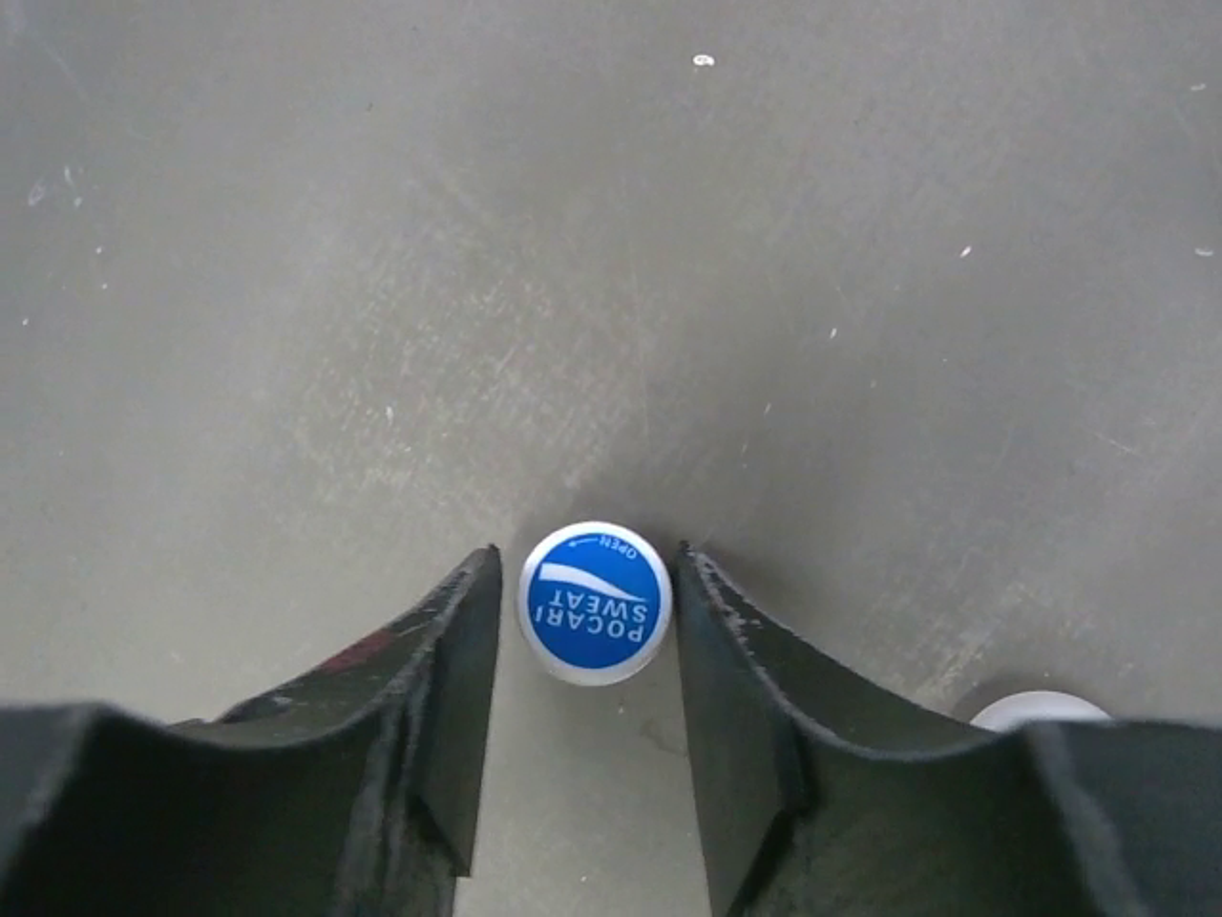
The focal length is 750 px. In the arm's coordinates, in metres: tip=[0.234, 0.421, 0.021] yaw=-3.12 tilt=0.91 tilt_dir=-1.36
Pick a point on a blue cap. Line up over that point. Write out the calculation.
Blue cap: pixel (596, 581)
Going straight down, the gripper lands at: (592, 566)
Gap right in the image ~ 0.003 m
Gap up in the image ~ -0.001 m
Image right, in the arm's axes = (cos(yaw), sin(yaw)) = (cos(-3.12), sin(-3.12)) = (-1.000, -0.022)
Image up, in the arm's axes = (-sin(yaw), cos(yaw)) = (0.022, -1.000)
Move = gap right * image right + gap up * image up = 0.003 * (-1.000, -0.022) + (-0.001) * (0.022, -1.000) = (-0.003, 0.001) m
Goal = tip + move = (0.234, 0.421) + (-0.003, 0.001) = (0.231, 0.422) m
Length of the move = sqrt((-0.003)**2 + 0.001**2) = 0.003 m
Lined up to begin with (within 0.02 m)? 0.003 < 0.02, so yes
